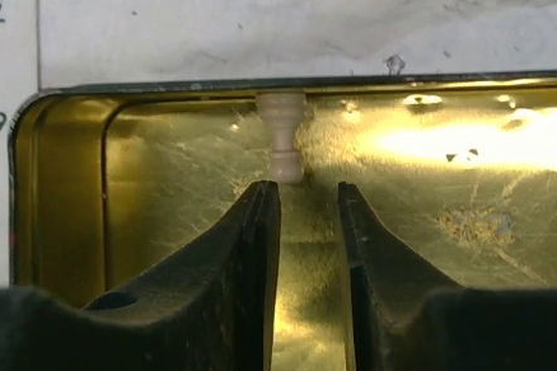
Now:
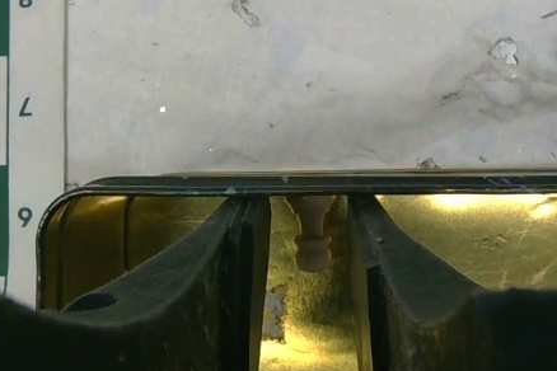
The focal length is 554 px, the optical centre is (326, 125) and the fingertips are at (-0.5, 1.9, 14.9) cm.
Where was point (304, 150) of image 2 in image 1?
[272, 49]
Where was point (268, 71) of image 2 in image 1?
out of view
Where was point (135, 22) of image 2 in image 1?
out of view
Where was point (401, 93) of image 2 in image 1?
out of view
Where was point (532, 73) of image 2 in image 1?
out of view
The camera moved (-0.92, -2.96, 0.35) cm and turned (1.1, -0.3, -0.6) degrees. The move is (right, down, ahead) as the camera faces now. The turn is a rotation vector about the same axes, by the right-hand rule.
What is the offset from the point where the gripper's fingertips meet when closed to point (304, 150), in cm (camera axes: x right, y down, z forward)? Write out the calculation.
In image 1: (272, 49)
Lens distortion: small
Without the rotation = (272, 49) rotated by (-1.1, 0.3, 0.6) degrees = (276, 59)
Parallax in y = 59 - 150 = -91 px
Pixels from centre = 59 - 125 = -66 px
Depth = (focal length * move down - pixels from centre * move ahead) / parallax = (554 * (-2.96) - (-66) * 0.35) / (-91) = (-1639.84 - (-23.1)) / (-91) = -1616.74 / (-91) = 17.8 cm
Right of the camera = (x - centre x) * depth / focal length = (304 - 326) * 17.8 / 554 = -0.7 cm
Down from the camera = (y - centre y) * depth / focal length = (150 - 125) * 17.8 / 554 = 0.8 cm
Offset = (right, down, depth) - fingertips = (-0.7, 0.8, 17.8) - (-0.5, 1.9, 14.9) = (-0.2, -1.1, 2.9) cm
Is that point where the fingertips would close? no
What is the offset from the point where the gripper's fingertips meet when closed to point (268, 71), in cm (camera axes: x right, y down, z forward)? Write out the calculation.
In image 1: out of view, so can't triangulate
Depth ~ 18.1 cm
Right of the camera = (x - centre x) * depth / focal length = (268 - 326) * 18.1 / 554 = -1.9 cm
Down from the camera = (y - centre y) * depth / focal length = (71 - 125) * 18.1 / 554 = -1.8 cm
Offset = (right, down, depth) - fingertips = (-1.9, -1.8, 18.1) - (-0.5, 1.9, 14.9) = (-1.4, -3.7, 3.2) cm
Is that point where the fingertips would close? no
